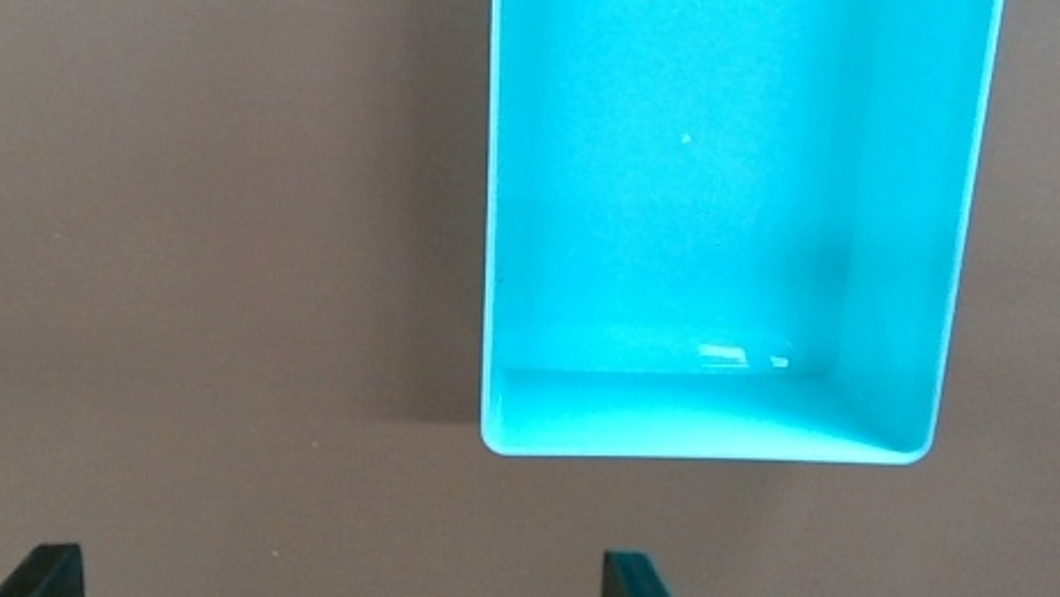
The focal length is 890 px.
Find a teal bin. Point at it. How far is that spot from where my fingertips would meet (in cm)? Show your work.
Where the fingertips would meet: at (350, 570), depth ≈ 16.4 cm
Teal bin: at (751, 7), depth ≈ 51.9 cm
Ahead = object depth − fingertip depth = 51.9 − 16.4 = 35.5 cm
Right of the fingertips ≈ 21.3 cm
Down from the fingertips ≈ -20.3 cm
Distance = √(ahead² + right² + down²) = √(35.5² + 21.3² + (-20.3)²) = 46.1 cm
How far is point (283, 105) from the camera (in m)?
0.545
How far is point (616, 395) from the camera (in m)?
0.542
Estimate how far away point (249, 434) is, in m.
0.600
